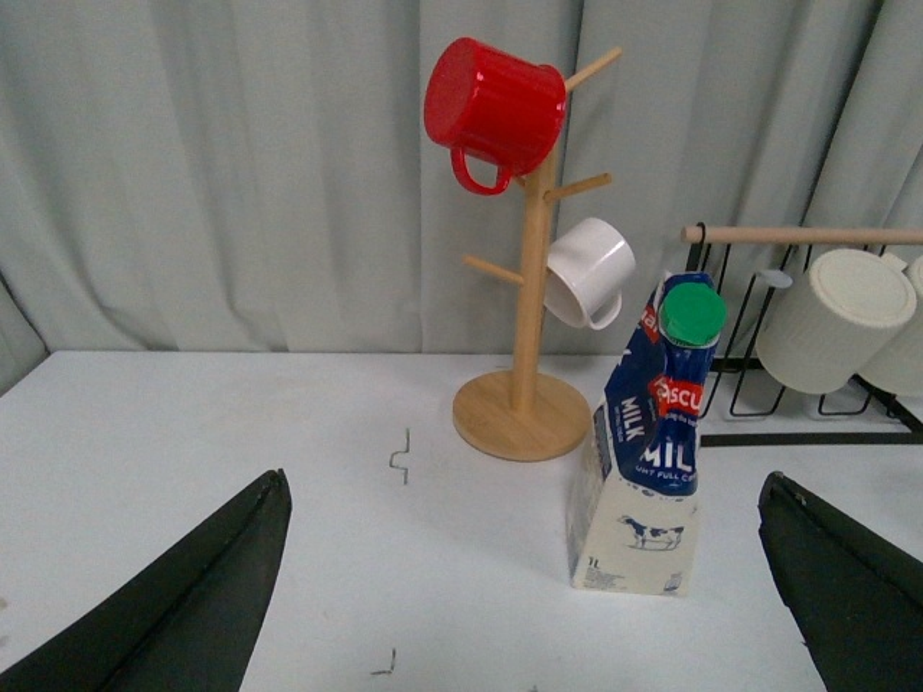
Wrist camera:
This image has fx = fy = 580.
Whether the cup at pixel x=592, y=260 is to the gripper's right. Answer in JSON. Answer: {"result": true}
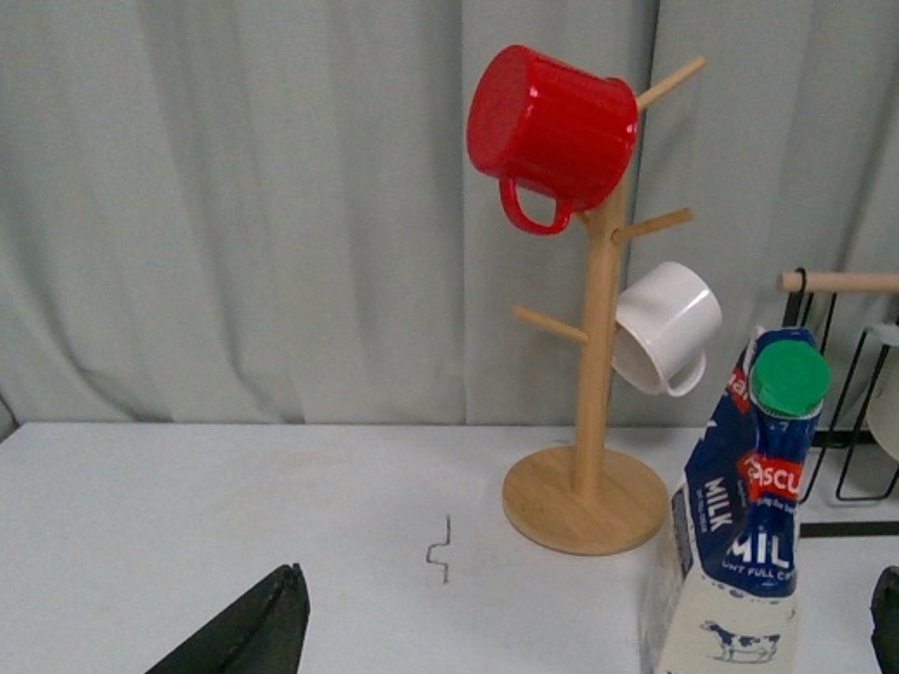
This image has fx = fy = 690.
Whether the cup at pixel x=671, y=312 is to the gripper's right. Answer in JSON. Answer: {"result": true}
